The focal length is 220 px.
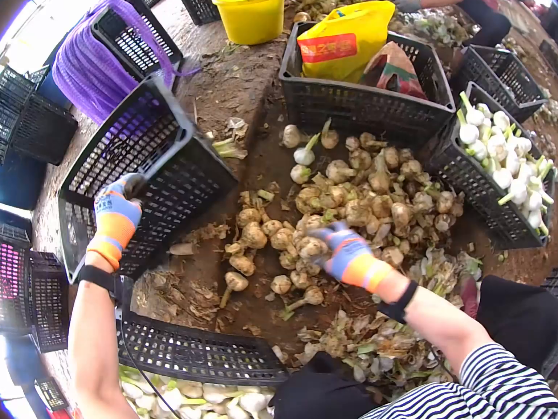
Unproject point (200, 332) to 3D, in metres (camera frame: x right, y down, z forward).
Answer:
(-0.212, 0.320, 0.501)

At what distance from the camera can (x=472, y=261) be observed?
489 mm

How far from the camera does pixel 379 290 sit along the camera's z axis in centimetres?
31.6

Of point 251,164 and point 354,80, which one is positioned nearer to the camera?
point 354,80

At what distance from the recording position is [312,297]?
1.750 feet

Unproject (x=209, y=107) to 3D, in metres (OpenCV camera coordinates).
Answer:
(-0.217, -0.313, 0.612)

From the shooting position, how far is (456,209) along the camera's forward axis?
49.3 cm

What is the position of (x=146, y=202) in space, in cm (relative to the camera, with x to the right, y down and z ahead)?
(-24.1, -1.5, 35.6)

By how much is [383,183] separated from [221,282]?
502 millimetres

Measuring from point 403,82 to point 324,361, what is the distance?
0.701m

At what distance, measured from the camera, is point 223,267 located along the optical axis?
58.6 cm

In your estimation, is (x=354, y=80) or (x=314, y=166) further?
(x=314, y=166)

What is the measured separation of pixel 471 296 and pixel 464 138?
0.447 meters

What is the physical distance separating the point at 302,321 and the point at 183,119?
22.42 inches

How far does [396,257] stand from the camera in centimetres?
49.5

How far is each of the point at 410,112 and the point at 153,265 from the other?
79.1 centimetres

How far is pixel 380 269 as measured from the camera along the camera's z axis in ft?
1.089

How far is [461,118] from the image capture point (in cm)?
35.7

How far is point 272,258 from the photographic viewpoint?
1.936ft

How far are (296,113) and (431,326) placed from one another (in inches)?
23.24
